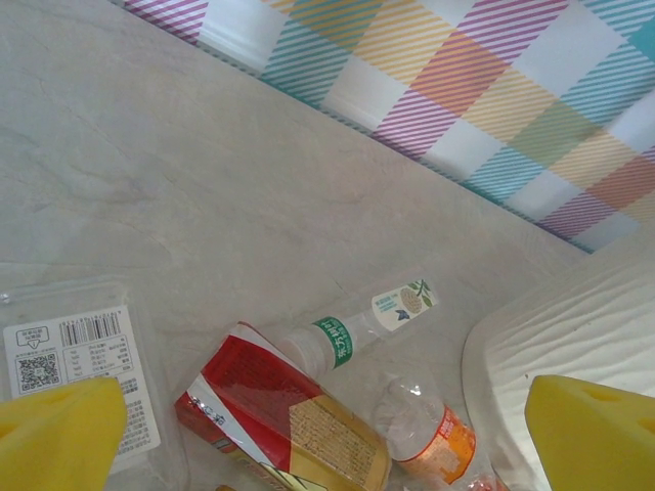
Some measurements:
The vector from the slim green-banded bottle at (358, 322) to the flat barcoded packet at (73, 352) has a length of 196 mm.
The vector from the red-labelled bottle at (444, 446) to the point at (535, 411) has a length of 241 mm.
The vector from the point at (110, 276) to the point at (55, 448) has a length of 252 mm.
The vector from the point at (35, 230) to the point at (145, 400) has a length of 162 mm.
The vector from the point at (434, 191) to the point at (96, 183) has a length of 424 mm.
The range from the camera to the flat barcoded packet at (73, 352) is 219 mm.
